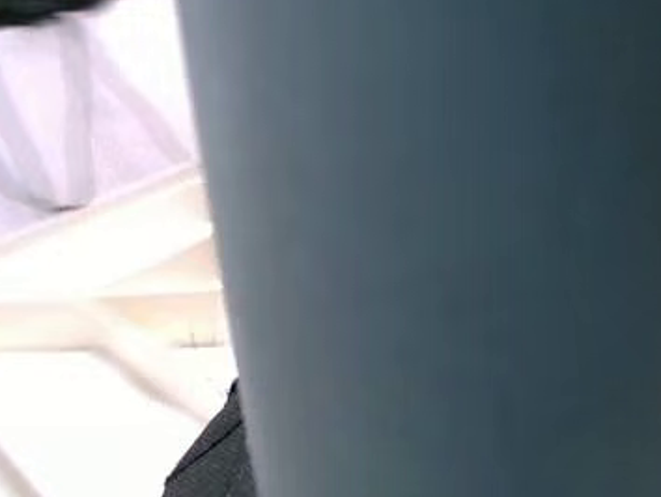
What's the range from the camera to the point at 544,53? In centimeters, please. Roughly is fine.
It's roughly 4 cm from the lens.

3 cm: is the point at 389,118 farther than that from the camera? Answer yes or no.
yes

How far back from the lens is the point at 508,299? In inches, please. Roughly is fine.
2 in or so.

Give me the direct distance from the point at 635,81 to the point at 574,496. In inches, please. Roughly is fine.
I get 1 in.

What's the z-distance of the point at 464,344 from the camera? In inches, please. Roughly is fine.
About 2 in from the camera.

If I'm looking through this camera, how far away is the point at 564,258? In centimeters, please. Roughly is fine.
Around 4 cm.

